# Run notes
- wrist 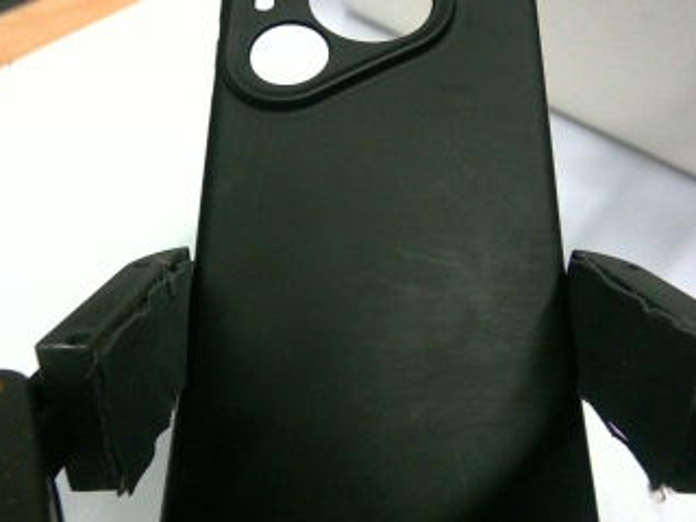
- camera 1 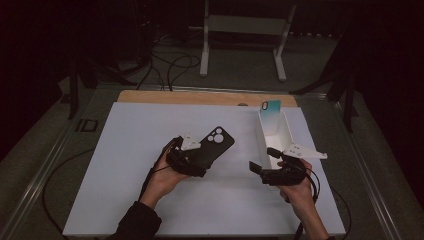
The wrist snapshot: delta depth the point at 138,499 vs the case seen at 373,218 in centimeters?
roughly 7.6 centimeters
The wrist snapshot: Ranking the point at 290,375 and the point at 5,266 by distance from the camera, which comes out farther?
the point at 5,266
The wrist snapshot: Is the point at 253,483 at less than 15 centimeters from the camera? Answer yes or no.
yes
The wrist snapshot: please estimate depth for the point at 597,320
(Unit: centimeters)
roughly 8.2 centimeters
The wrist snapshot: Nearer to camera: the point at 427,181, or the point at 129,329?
the point at 129,329
